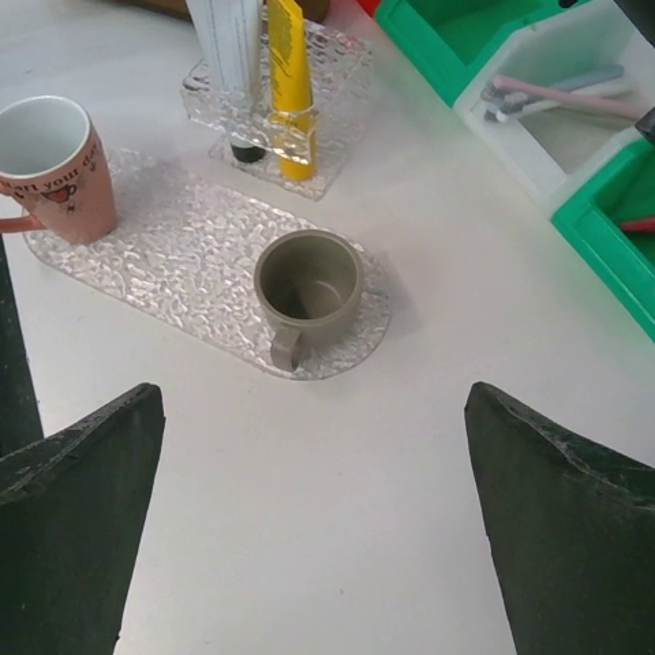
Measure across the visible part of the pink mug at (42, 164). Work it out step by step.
True size ≈ 9.1 cm
Opposite edges: (34, 229), (52, 96)
Size in pixels = √((52 − 34)² + (229 − 96)²) = 134 px
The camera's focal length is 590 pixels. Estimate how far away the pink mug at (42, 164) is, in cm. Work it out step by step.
Distance = focal length × true size / size in pixels = 590 × 9.1 / 134 = 40.1 cm
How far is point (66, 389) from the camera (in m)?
0.386
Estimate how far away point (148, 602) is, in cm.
32.9
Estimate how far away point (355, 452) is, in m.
0.366
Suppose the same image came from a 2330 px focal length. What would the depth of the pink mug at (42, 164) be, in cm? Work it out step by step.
Distance = focal length × true size / size in pixels = 2330 × 9.1 / 134 = 158.2 cm
